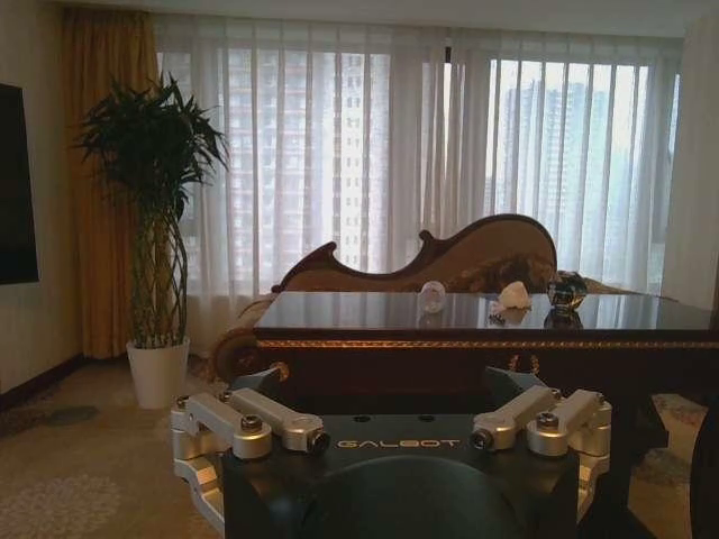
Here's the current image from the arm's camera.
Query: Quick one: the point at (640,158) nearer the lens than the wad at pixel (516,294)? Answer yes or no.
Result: no
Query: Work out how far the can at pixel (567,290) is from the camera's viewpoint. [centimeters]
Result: Roughly 116.3 centimeters.
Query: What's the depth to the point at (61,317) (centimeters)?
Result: Estimated at 286.4 centimeters.
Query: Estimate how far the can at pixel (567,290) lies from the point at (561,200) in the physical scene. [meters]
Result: Somewhere around 2.421 meters.
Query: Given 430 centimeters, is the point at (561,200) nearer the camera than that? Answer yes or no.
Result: yes
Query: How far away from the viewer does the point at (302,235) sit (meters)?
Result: Roughly 3.197 meters from the viewpoint.
